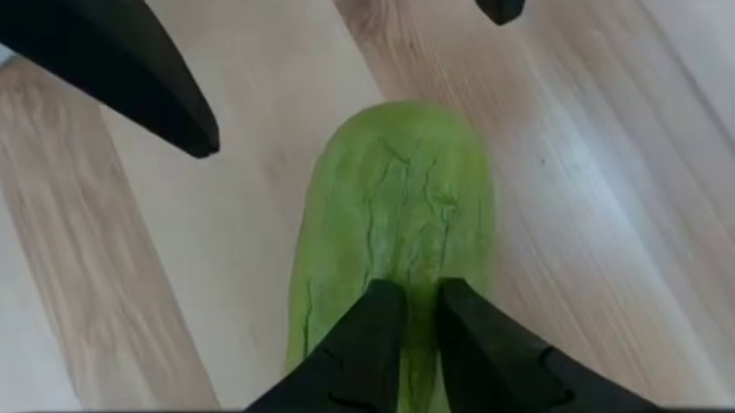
Identify the one closer to the camera: the spot at <260, 348> or the spot at <0, 263>.
(A) the spot at <260, 348>
(B) the spot at <0, 263>
(A) the spot at <260, 348>

Need depth of the spot at <348, 294> from the camera.
(A) 92cm
(B) 11cm
(C) 45cm
(D) 22cm
(B) 11cm

How far from the camera would you say the spot at <231, 106> is?
(A) 46cm
(B) 17cm
(C) 28cm
(B) 17cm

Depth to the spot at <582, 107>, please.
(A) 30cm
(B) 14cm
(C) 21cm
(B) 14cm

From the camera, how far is the spot at <88, 238>?
(A) 6cm
(B) 17cm
(C) 10cm
(D) 30cm
(B) 17cm

Guess how far the spot at <192, 389> is from the lens.
(A) 26cm
(B) 16cm
(B) 16cm

